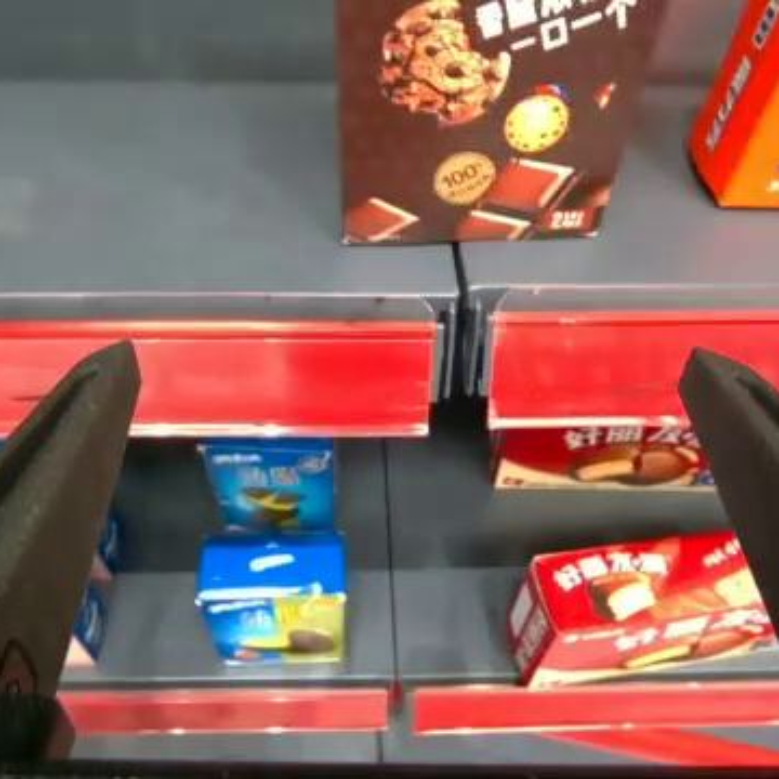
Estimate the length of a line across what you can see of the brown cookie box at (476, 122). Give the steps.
Actual span ~ 8.4 cm
Opposite edges: (338, 122), (628, 122)
Span in the image = 628 - 338 = 290 px
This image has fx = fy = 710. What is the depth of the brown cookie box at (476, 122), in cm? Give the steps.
Depth = focal length * actual span / span in the image = 710 * 8.4 / 290 = 20.6 cm
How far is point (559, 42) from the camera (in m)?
0.185
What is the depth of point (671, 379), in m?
0.227
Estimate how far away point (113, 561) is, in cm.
55.0
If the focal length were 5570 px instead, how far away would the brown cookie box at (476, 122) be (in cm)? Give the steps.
Depth = focal length * actual span / span in the image = 5570 * 8.4 / 290 = 161.3 cm
